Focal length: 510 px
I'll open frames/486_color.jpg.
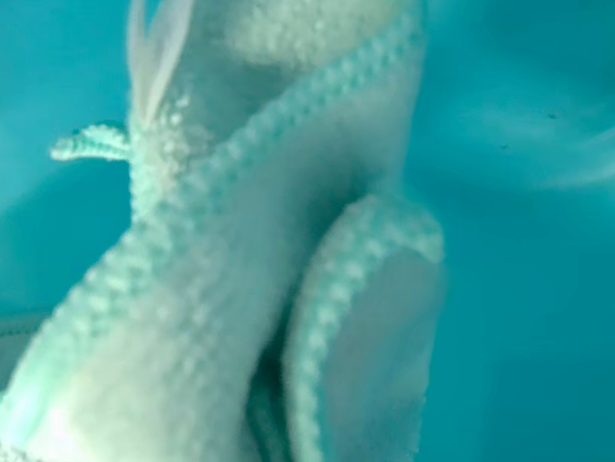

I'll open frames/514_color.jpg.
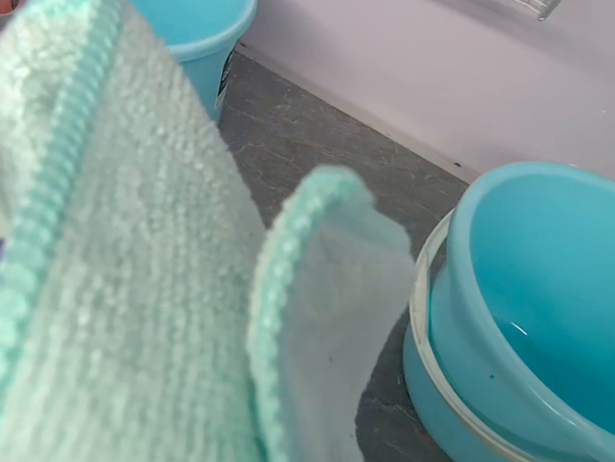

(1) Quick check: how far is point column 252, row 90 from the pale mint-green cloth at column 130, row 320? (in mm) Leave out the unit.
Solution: 664
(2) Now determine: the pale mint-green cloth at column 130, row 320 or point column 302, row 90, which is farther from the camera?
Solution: point column 302, row 90
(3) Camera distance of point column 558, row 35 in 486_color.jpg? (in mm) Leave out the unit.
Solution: 198
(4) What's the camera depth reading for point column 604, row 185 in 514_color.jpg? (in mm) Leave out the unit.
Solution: 410
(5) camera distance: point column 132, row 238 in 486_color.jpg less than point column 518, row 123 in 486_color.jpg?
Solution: yes
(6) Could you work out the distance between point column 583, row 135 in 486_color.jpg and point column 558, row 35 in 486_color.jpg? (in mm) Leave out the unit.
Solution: 37
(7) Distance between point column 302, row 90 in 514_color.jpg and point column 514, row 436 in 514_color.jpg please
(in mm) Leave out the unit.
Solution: 492
